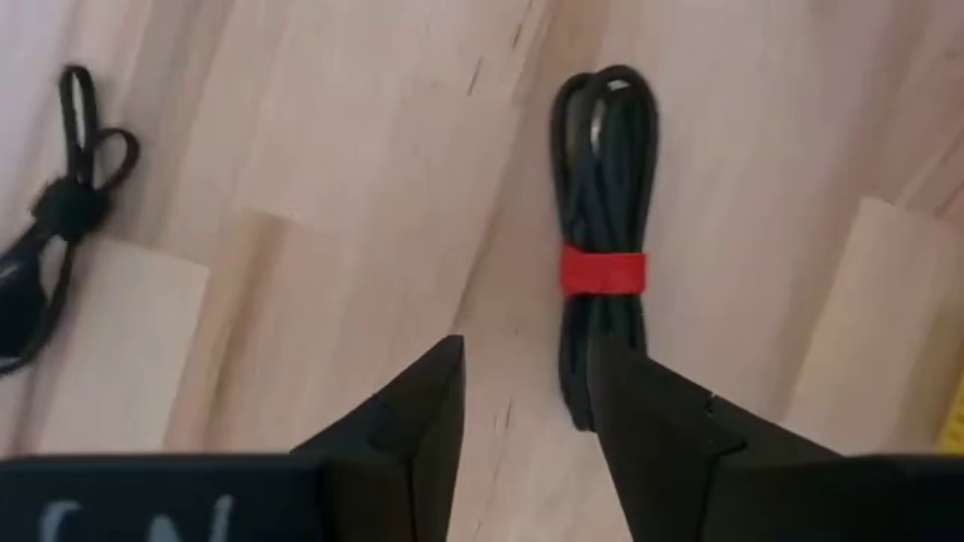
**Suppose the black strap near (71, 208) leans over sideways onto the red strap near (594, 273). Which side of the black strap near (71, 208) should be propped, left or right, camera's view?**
right

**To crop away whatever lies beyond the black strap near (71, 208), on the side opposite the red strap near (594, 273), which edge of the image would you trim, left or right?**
left

